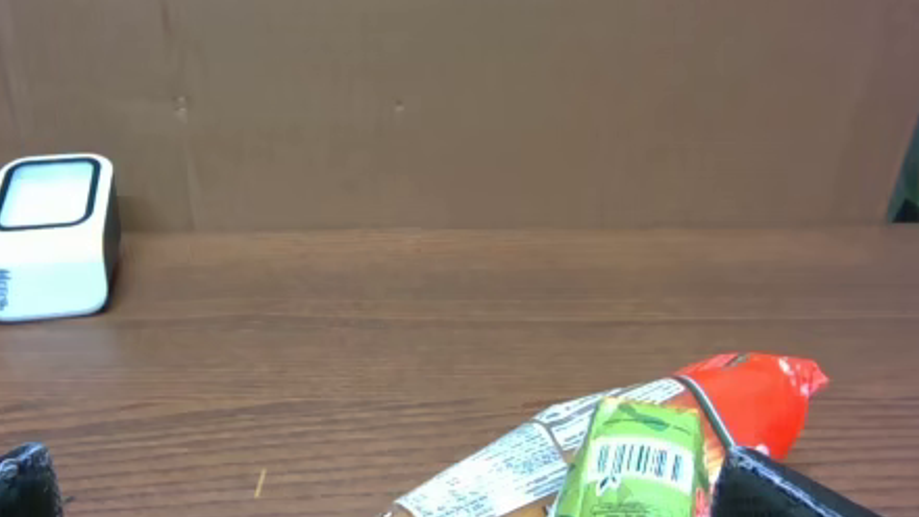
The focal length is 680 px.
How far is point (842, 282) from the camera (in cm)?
54.7
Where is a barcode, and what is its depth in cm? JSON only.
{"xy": [626, 457], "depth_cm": 23.9}
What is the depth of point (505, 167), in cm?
62.8
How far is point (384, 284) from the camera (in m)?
0.544
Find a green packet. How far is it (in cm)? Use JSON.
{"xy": [630, 507], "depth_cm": 22.0}
